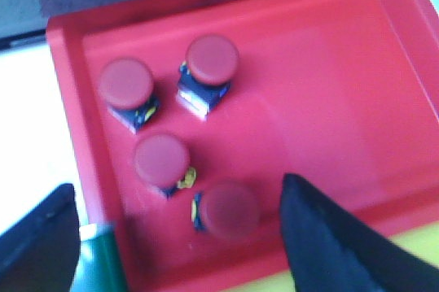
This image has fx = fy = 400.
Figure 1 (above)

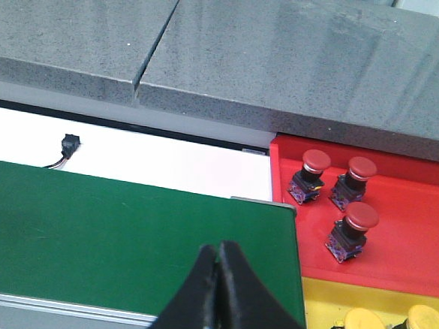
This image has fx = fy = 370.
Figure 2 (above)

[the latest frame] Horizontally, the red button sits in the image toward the right.
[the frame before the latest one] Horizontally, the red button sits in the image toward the left.
